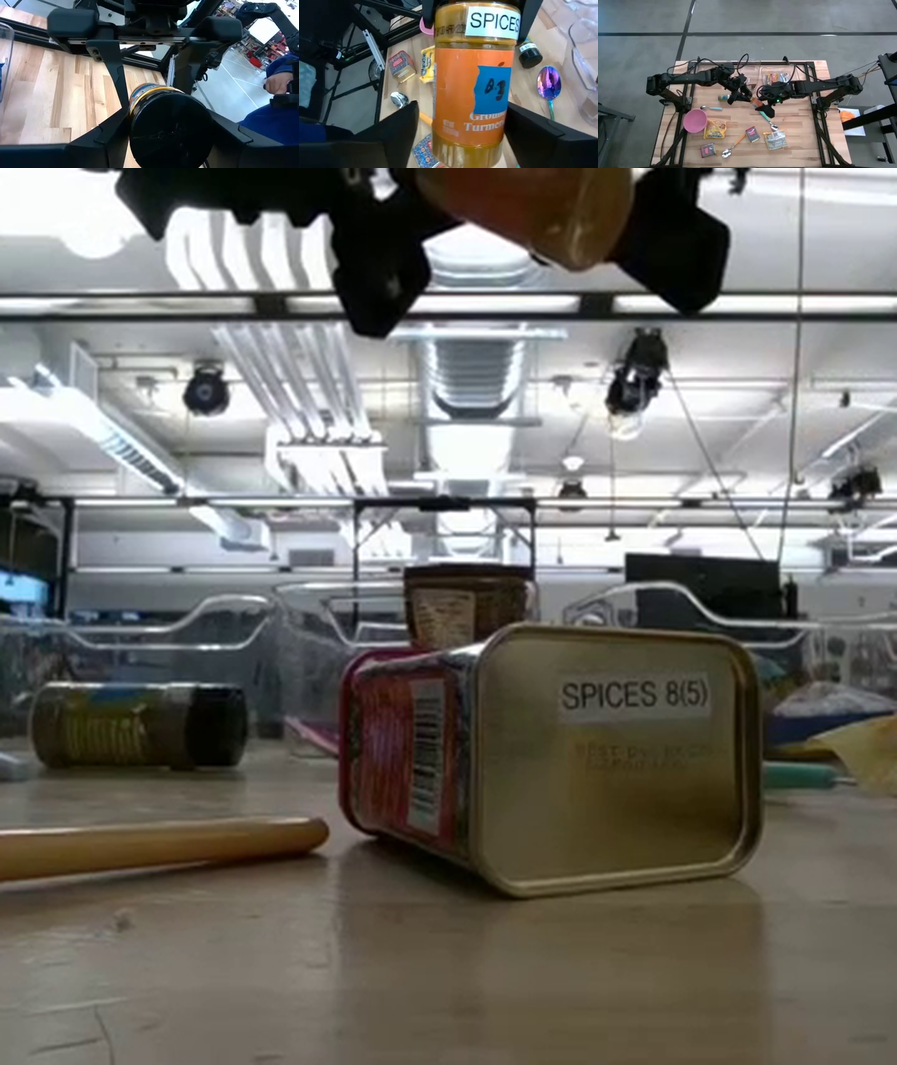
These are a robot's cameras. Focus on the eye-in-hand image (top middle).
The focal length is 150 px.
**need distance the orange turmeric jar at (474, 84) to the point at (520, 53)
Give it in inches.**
12.3 inches

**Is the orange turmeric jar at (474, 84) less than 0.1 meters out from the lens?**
yes

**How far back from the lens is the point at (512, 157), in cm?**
28.5 centimeters

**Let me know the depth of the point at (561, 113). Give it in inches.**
11.3 inches

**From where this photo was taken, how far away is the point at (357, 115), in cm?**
173.0 centimeters

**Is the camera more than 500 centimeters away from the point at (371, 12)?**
no

